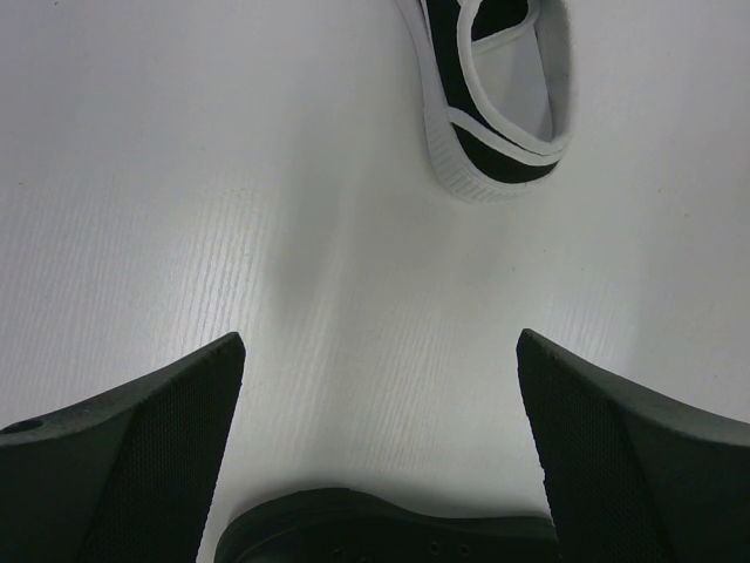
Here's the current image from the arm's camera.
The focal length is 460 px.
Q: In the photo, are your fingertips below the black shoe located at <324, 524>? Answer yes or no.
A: No
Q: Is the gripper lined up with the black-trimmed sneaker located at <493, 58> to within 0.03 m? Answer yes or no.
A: No
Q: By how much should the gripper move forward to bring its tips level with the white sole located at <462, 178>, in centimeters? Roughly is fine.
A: ~14 cm
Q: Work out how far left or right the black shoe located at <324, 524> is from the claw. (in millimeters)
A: Left 33 mm
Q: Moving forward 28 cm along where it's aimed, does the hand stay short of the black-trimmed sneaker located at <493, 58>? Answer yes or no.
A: No
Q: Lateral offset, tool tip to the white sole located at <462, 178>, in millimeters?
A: Right 49 mm
